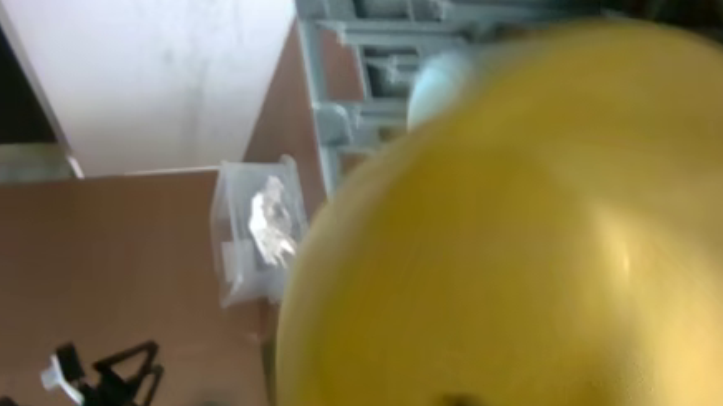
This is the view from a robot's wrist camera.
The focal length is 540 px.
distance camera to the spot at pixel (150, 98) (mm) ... 911
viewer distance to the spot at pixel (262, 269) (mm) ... 1047
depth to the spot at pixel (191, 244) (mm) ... 1184
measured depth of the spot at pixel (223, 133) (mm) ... 1102
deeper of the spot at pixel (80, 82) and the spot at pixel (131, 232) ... spot at pixel (131, 232)
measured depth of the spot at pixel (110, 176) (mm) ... 1183
